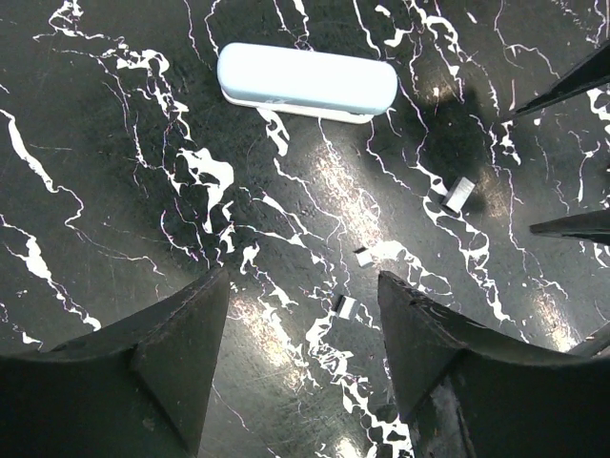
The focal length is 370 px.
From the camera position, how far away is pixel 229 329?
26.8 centimetres

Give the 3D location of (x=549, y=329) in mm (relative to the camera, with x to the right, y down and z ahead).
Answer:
(213, 85, 322)

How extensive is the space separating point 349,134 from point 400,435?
9.79 inches

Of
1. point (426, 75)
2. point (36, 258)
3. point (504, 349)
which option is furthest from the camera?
point (426, 75)

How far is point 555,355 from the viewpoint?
69 millimetres

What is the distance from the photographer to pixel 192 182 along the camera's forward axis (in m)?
0.250

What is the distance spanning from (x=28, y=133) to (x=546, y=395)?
0.284m

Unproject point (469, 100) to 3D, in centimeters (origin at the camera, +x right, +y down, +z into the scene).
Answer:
(12.3, -10.0, 27.9)

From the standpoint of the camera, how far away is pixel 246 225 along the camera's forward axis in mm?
261

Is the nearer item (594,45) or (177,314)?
(177,314)

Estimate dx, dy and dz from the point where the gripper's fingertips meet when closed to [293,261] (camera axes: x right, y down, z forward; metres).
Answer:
(-0.008, 0.002, 0.121)

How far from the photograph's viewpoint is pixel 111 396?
0.201 feet

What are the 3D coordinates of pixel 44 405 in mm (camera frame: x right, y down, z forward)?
(-36, 24, 50)

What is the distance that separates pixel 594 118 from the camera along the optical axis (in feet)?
0.990

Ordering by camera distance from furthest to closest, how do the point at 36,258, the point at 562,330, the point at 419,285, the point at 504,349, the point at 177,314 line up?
the point at 562,330 > the point at 419,285 > the point at 36,258 > the point at 177,314 > the point at 504,349

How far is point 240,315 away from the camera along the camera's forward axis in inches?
10.57

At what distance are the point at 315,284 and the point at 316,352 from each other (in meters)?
0.054

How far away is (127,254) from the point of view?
248 millimetres

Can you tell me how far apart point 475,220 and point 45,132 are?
30.9cm

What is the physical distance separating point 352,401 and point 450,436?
23.6 centimetres

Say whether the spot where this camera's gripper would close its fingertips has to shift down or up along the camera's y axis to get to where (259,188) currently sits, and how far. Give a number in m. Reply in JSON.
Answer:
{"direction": "up", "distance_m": 0.050}

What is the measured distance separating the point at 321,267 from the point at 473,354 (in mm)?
207

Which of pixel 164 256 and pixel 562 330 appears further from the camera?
pixel 562 330

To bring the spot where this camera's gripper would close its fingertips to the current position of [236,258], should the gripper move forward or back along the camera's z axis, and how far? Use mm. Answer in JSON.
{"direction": "forward", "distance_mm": 113}

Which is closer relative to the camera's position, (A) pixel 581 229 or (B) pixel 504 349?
(B) pixel 504 349

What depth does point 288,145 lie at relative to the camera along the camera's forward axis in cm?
25.9

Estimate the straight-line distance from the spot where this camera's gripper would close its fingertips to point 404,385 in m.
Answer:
0.056
